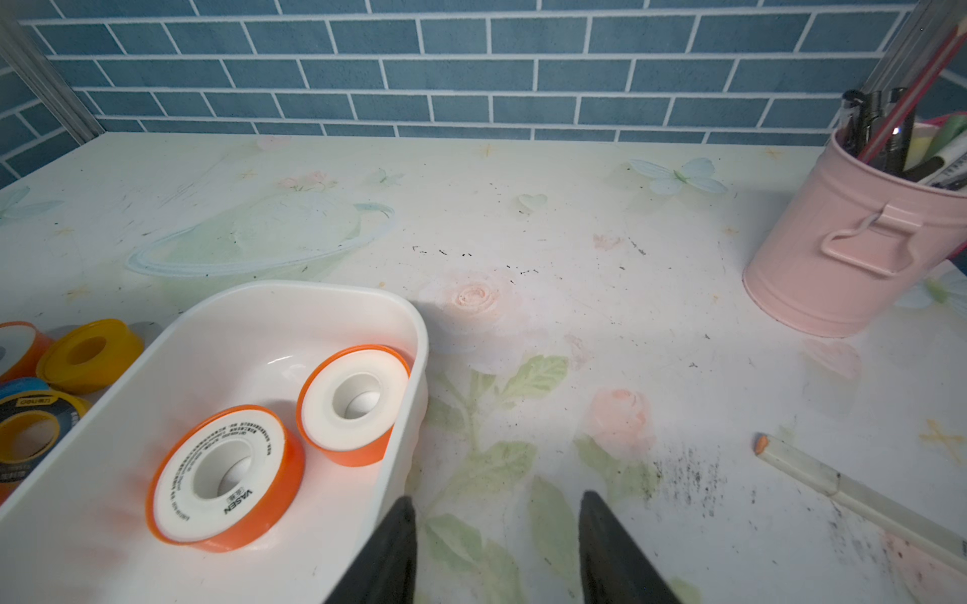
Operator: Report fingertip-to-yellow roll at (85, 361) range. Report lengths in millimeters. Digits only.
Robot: 372
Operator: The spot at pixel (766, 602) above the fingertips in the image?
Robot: no
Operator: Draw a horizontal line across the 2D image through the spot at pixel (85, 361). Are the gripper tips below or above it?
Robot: below
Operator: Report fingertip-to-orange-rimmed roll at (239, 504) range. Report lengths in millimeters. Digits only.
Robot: 163
